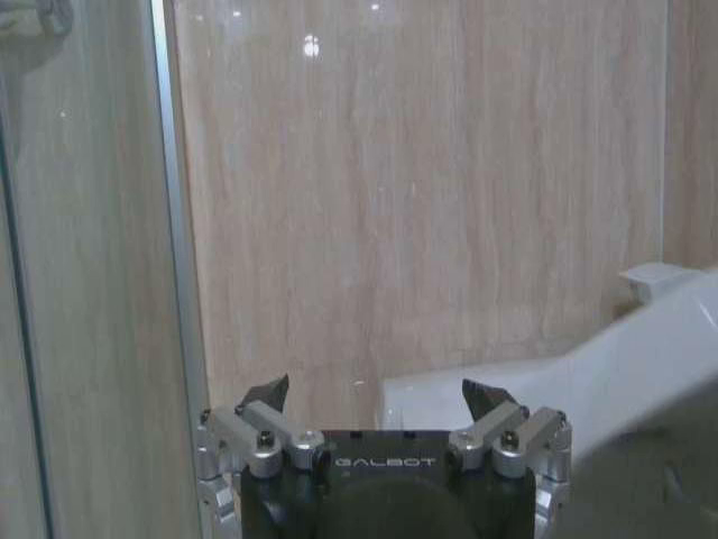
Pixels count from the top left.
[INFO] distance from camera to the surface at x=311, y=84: 0.787m
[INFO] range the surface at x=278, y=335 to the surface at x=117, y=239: 0.357m
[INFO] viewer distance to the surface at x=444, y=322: 0.830m
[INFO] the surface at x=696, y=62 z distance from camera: 0.753m
